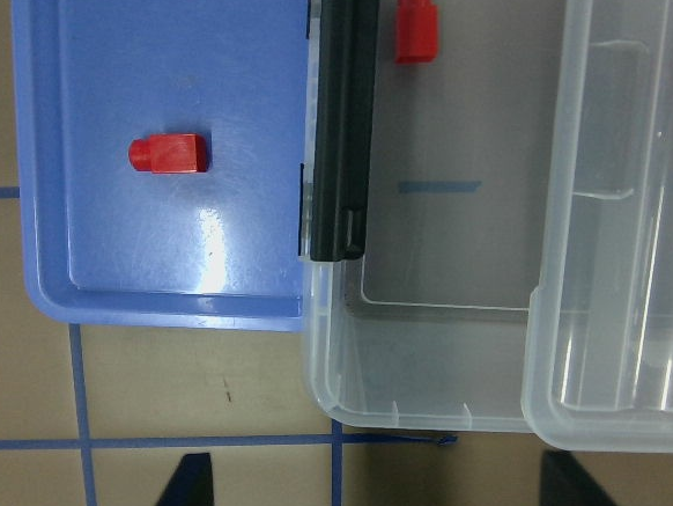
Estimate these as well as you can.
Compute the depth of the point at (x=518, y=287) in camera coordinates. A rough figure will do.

49 centimetres

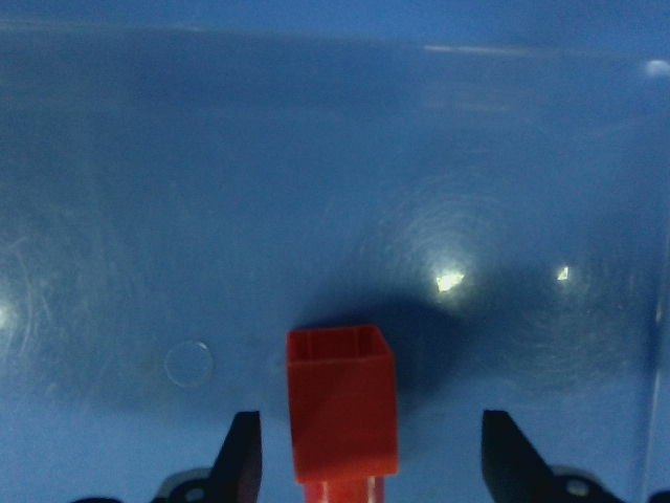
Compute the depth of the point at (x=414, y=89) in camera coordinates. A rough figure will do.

16 centimetres

